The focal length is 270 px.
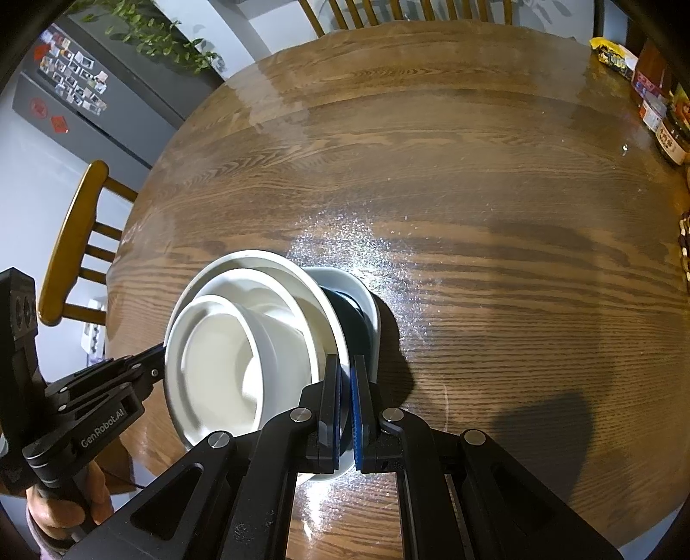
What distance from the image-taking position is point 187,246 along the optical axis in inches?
10.42

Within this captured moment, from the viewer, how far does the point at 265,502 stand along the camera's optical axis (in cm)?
4.2

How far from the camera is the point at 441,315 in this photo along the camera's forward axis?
0.159 m

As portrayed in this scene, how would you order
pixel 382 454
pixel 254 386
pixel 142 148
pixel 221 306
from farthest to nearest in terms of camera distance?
1. pixel 142 148
2. pixel 254 386
3. pixel 221 306
4. pixel 382 454

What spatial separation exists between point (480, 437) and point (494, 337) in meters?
0.101

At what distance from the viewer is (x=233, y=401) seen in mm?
133

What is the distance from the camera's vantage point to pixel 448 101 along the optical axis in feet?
0.667

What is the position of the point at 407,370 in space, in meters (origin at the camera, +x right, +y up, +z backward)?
(0.040, -0.048, -0.157)

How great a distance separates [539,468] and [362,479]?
0.120 meters

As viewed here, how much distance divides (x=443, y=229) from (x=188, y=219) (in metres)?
0.286

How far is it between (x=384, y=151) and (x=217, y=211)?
0.187 meters

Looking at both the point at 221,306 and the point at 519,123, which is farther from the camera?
the point at 519,123

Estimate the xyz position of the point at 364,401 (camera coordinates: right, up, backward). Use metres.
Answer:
(0.007, -0.035, -0.080)

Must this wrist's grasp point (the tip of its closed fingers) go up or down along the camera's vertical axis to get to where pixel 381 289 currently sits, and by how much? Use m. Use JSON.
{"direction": "up", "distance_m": 0.040}

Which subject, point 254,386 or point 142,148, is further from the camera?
point 142,148

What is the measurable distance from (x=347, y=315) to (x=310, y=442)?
3.44 inches

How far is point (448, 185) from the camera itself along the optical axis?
0.180 meters

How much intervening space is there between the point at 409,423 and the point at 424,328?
0.097m

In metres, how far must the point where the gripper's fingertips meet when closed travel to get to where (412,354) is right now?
0.052

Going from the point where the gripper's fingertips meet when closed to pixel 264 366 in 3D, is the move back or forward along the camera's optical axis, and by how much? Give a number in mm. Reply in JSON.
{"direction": "back", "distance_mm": 34}

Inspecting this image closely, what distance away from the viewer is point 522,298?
0.143 metres

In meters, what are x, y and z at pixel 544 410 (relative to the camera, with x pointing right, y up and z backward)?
(0.126, -0.073, -0.118)

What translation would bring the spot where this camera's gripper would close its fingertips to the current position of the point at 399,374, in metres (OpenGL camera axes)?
(0.034, -0.014, -0.029)

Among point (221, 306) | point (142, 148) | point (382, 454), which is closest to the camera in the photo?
point (382, 454)

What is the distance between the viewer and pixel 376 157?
0.210 m

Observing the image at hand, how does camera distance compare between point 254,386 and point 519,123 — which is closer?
point 254,386

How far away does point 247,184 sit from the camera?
25.7 cm
